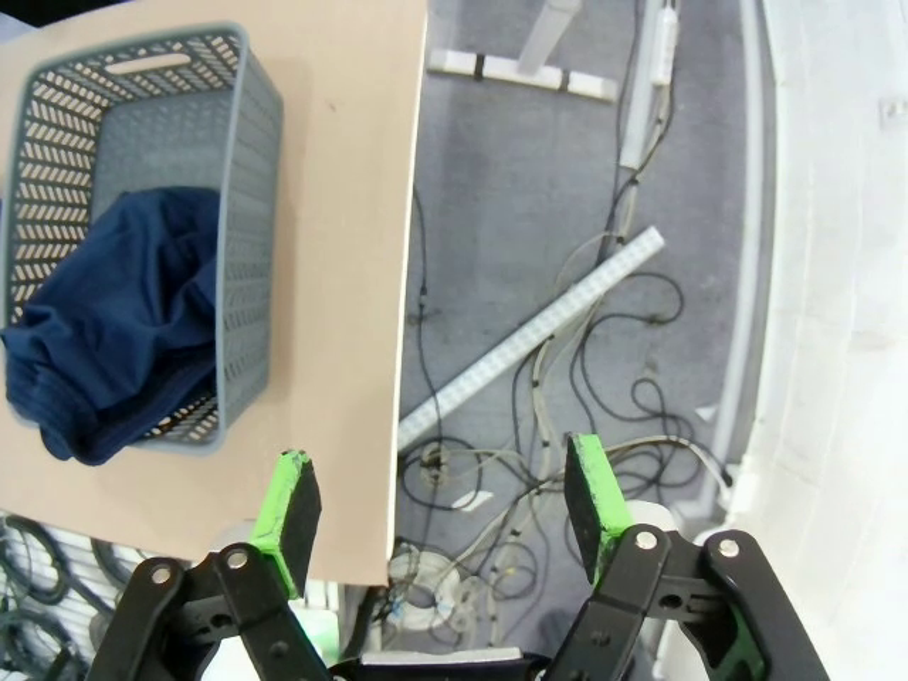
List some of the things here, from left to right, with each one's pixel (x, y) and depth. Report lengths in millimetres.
- black cable: [65, 580]; 623 mm
- dark blue cloth: [118, 338]; 325 mm
- black cable: [118, 575]; 634 mm
- gray plastic basket: [189, 105]; 399 mm
- black cable: [407, 461]; 1426 mm
- black cable: [495, 575]; 1495 mm
- white metal stand: [531, 68]; 1169 mm
- white power strip: [666, 39]; 1186 mm
- black cable: [666, 122]; 1278 mm

